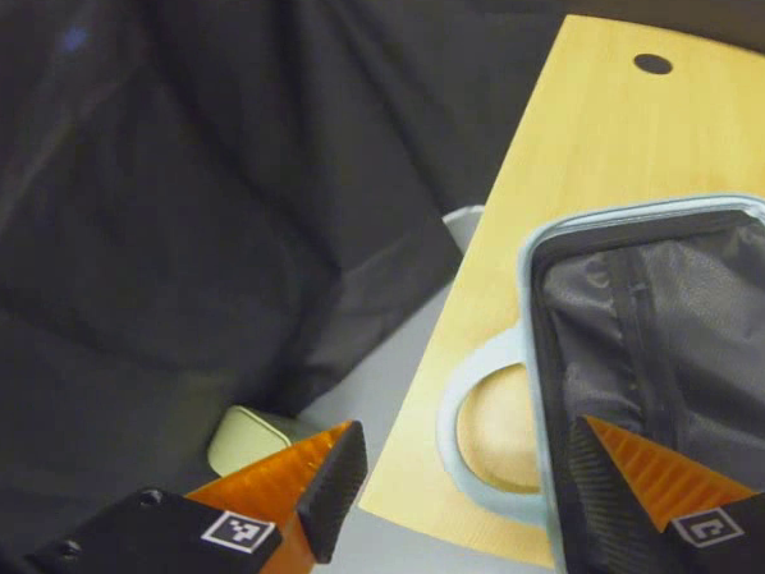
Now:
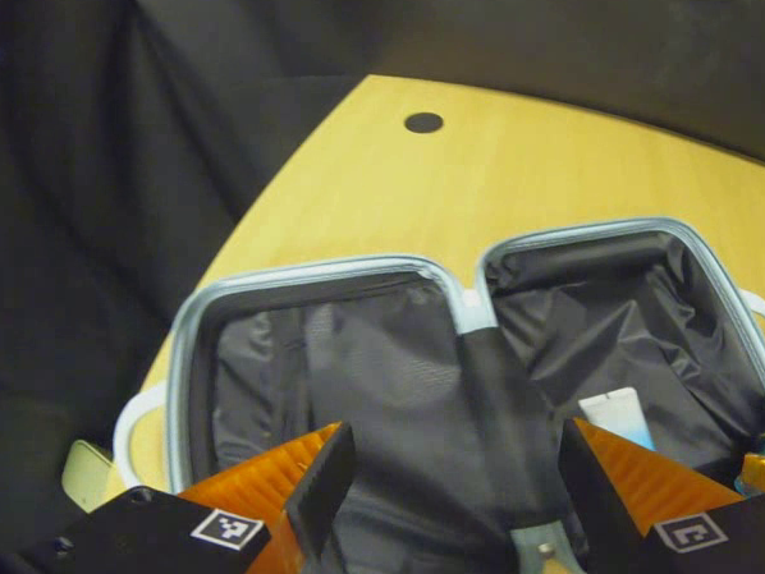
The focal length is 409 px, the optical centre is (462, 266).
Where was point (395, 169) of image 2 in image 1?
[648, 108]
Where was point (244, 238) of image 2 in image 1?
[516, 177]
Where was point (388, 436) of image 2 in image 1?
[736, 368]
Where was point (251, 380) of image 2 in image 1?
[595, 325]
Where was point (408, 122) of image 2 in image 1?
[637, 62]
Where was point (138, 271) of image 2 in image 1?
[320, 221]
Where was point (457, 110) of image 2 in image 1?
[676, 53]
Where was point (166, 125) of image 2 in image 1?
[344, 67]
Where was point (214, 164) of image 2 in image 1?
[394, 109]
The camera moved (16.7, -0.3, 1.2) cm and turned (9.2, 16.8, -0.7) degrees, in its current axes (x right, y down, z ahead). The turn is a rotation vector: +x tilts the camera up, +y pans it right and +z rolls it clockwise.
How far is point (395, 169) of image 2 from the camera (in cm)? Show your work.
Same point in image 1: (648, 108)
Lens distortion: too large to triangulate
Depth by eye ≈ 47.2 cm
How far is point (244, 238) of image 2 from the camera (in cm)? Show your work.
Same point in image 1: (516, 177)
Lens distortion: too large to triangulate
Depth by eye ≈ 38.8 cm
